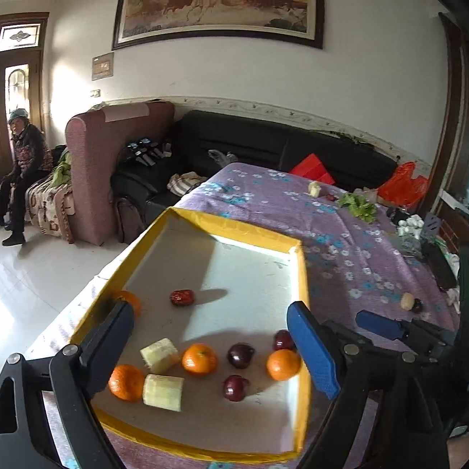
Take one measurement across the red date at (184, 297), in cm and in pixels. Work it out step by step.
Actual span ≈ 3.0 cm
Opposite edges: (170, 299), (194, 297)
Apparent span = sqrt((194 - 170)^2 + (299 - 297)^2) = 24 px
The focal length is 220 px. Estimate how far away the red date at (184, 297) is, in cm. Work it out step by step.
Depth = focal length * actual span / apparent span = 220 * 3.0 / 24 = 27.5 cm
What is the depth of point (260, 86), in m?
1.38
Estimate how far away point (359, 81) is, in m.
1.06
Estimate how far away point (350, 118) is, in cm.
127.2
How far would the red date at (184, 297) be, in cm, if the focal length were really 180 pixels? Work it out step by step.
Depth = focal length * actual span / apparent span = 180 * 3.0 / 24 = 22.5 cm
